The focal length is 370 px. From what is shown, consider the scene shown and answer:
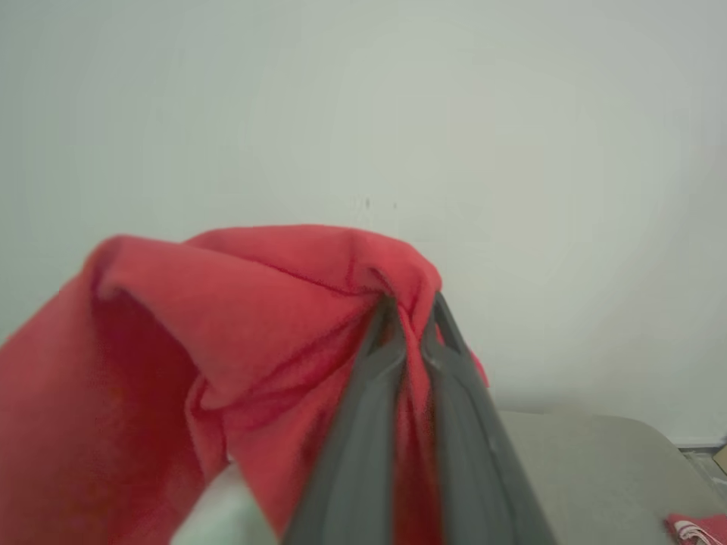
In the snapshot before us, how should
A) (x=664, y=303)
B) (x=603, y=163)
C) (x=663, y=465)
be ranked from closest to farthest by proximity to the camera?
(x=603, y=163) < (x=663, y=465) < (x=664, y=303)

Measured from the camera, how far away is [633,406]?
2.829 feet

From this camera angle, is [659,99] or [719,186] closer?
[659,99]

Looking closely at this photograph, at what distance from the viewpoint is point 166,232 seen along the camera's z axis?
18.88 inches

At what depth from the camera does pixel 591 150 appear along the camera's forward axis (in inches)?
20.31

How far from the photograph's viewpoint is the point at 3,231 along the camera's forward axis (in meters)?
0.447

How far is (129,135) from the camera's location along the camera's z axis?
1.395ft

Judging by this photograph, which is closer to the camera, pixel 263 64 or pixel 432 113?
pixel 263 64

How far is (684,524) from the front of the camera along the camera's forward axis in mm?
453

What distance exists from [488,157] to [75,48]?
18.88 inches

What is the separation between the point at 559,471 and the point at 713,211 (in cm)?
52.0

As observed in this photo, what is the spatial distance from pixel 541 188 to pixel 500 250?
0.111 meters

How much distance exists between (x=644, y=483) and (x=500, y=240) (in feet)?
1.634

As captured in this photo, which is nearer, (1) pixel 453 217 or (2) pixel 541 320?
(1) pixel 453 217

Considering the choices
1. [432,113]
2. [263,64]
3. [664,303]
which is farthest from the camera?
[664,303]

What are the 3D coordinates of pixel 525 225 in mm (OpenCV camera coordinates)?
(257, -75, 561)

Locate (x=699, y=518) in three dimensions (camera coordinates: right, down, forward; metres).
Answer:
(0.553, 0.407, 0.510)

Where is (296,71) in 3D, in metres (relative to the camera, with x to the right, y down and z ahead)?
(-0.073, -0.224, 0.421)

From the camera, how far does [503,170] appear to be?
0.511 meters

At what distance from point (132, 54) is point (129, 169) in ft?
0.392

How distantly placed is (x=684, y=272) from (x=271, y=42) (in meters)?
0.790

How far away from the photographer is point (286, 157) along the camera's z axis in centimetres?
46.1

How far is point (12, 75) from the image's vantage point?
15.08 inches
